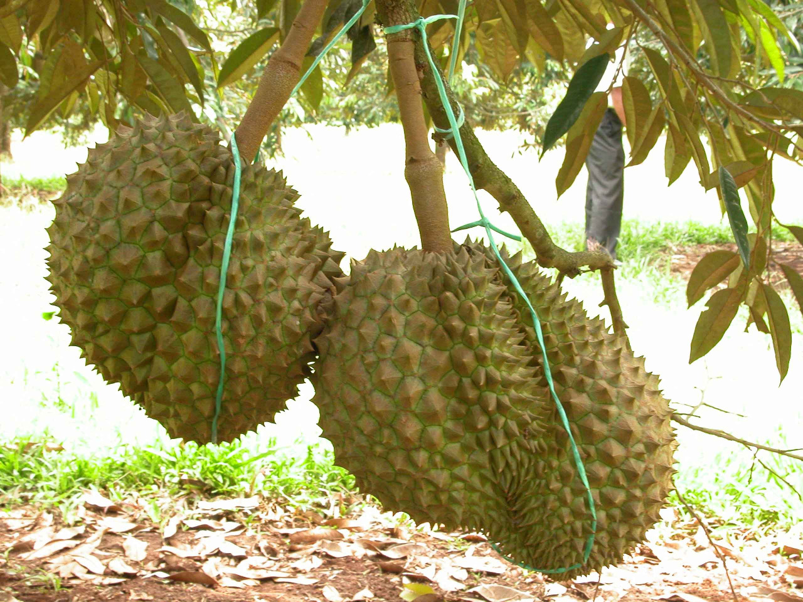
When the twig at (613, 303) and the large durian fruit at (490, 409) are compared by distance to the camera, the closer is the large durian fruit.
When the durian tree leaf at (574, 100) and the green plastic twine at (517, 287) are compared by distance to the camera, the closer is the green plastic twine.
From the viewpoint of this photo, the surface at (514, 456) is 886 mm away.
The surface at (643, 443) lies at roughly 923 mm from the camera.
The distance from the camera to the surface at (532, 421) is 892 mm.
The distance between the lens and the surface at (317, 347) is 901 mm.
